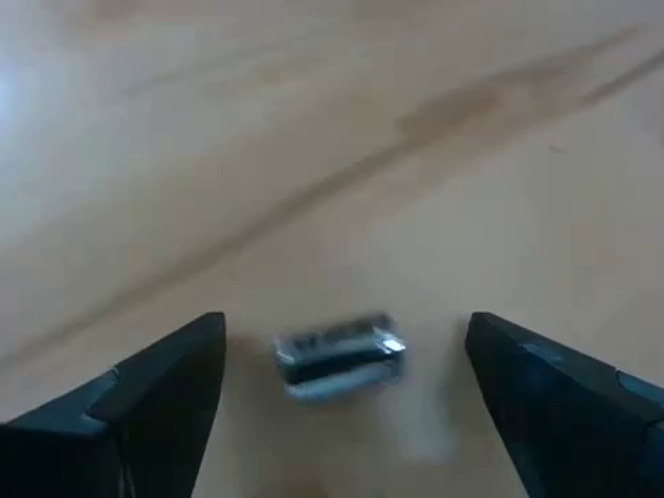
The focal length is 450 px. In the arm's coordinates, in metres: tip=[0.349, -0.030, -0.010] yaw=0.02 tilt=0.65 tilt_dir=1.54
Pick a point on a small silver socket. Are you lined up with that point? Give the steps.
Small silver socket: at (339, 354)
Where the gripper would land if it went straight down: (351, 331)
Offset right in the picture ~ -0.003 m
Offset up in the picture ~ -0.006 m
Picture right, in the arm's axes = (cos(yaw), sin(yaw)) = (cos(0.02), sin(0.02)) = (1.000, 0.020)
Picture up, in the arm's axes = (-sin(yaw), cos(yaw)) = (-0.020, 1.000)
Move = offset right * picture right + offset up * picture up = -0.003 * (1.000, 0.020) + (-0.006) * (-0.020, 1.000) = (-0.003, -0.006) m
New position = tip + move = (0.349, -0.030) + (-0.003, -0.006) = (0.346, -0.036) m
Distance to move = sqrt((-0.003)**2 + (-0.006)**2) = 0.007 m
Lined up (within 0.02 m)? 0.007 < 0.02, so yes
